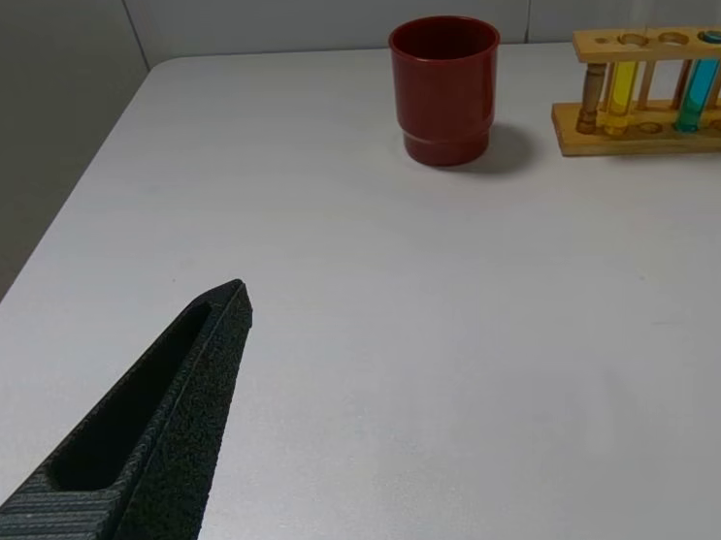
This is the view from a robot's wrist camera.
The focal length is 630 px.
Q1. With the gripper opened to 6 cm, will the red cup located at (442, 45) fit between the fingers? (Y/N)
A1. N

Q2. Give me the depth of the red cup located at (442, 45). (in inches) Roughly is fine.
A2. 19 in

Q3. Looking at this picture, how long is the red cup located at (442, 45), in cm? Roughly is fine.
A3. 11 cm

